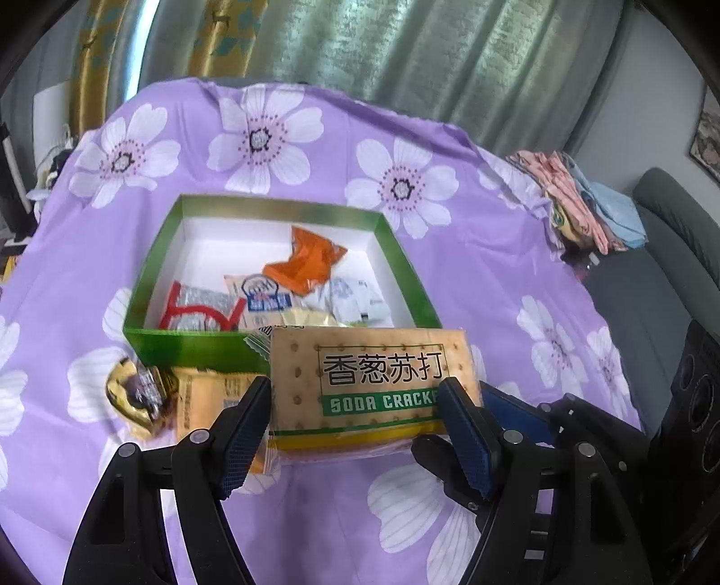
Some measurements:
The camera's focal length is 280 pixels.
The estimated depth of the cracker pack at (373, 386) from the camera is 4.4 in.
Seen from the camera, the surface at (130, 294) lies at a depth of 8.7 in.
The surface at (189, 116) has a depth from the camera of 13.9 in.
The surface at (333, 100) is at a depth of 16.4 in.
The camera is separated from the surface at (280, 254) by 13.6 in.
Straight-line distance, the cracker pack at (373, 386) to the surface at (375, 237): 11.7 in.
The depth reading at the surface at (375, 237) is 14.9 in.
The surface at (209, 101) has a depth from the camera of 13.7 in.
